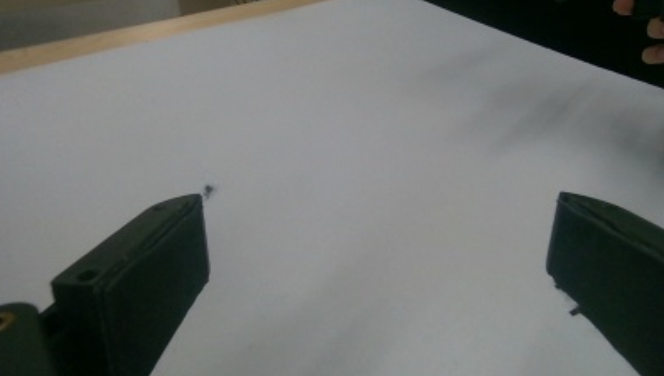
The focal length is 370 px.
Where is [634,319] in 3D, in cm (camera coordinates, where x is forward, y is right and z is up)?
(6.8, 5.7, -2.5)

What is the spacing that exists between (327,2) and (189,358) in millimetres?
488

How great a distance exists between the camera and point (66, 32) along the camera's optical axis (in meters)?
1.718

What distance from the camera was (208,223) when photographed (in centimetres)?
21.8

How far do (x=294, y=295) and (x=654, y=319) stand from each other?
0.150 m

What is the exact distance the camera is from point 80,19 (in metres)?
1.820

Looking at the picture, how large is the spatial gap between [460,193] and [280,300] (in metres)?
0.144

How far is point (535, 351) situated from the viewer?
0.175m

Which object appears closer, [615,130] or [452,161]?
[452,161]

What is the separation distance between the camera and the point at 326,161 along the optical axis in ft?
0.875

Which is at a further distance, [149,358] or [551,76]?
[551,76]

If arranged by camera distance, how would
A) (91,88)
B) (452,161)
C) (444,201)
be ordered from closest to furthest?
(444,201) < (452,161) < (91,88)

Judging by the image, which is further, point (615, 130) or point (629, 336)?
point (615, 130)

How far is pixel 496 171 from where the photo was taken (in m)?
0.272

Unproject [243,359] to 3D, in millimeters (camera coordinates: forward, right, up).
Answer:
(165, -40, -77)

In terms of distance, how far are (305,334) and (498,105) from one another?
11.09 inches

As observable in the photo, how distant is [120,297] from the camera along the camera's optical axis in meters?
0.062

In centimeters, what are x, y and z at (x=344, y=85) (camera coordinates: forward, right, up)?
(34.8, 1.2, 9.8)

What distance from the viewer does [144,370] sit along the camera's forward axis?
0.067m

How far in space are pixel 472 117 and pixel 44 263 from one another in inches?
12.70

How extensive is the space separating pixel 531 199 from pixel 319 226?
0.151 m

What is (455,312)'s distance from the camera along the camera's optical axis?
0.615 ft

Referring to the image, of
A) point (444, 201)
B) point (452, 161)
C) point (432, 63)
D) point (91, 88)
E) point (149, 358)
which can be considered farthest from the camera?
point (432, 63)
